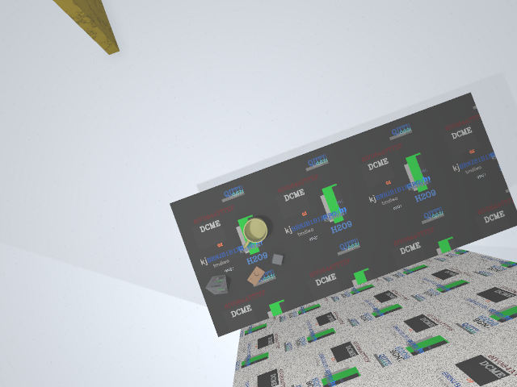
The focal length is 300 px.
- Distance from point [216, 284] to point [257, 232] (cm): 23.6 centimetres
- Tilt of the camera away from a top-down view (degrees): 1 degree
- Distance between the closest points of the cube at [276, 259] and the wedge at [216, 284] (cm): 17.9 centimetres
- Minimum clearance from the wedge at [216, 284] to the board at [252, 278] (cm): 7.8 centimetres
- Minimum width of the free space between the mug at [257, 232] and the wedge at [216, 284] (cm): 12.7 centimetres
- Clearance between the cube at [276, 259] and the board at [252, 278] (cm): 4.5 centimetres
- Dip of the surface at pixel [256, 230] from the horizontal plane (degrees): 0 degrees
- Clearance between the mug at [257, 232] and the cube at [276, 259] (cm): 6.9 centimetres
